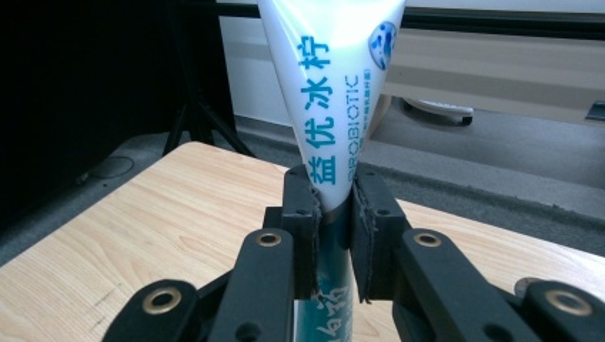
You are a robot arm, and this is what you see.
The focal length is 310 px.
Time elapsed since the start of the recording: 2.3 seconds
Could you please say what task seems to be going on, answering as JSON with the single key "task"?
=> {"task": "holding a tube above a wooden table"}
I'd like the distance from the camera to the white tube at x=336, y=91. Use mm. No need to be exact.
=> The white tube at x=336, y=91 sits about 76 millimeters away.
How far is point x=401, y=161 to the white tube at x=336, y=91? Use mm. No need to be exact.
=> My estimate is 1564 millimeters.
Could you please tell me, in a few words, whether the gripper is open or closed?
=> Closed around an object
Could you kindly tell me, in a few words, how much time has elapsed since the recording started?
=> 2.3 seconds
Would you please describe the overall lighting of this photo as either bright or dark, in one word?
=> Bright
